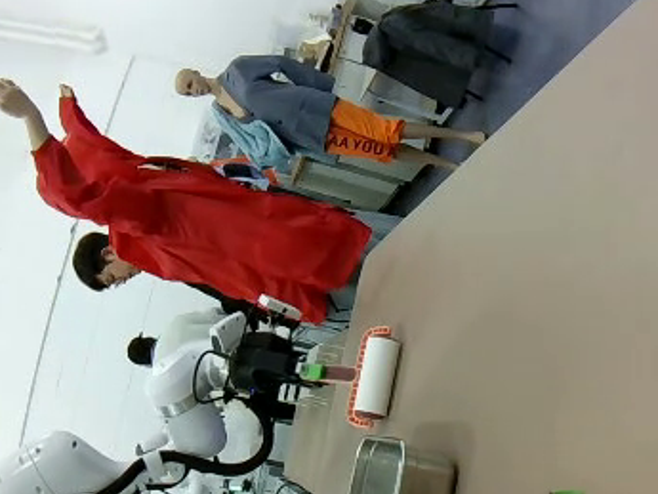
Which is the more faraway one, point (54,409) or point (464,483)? Point (54,409)
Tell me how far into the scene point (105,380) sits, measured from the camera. 4.45 meters
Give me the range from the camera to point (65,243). 4.48 meters
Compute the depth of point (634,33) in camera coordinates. 0.47 meters
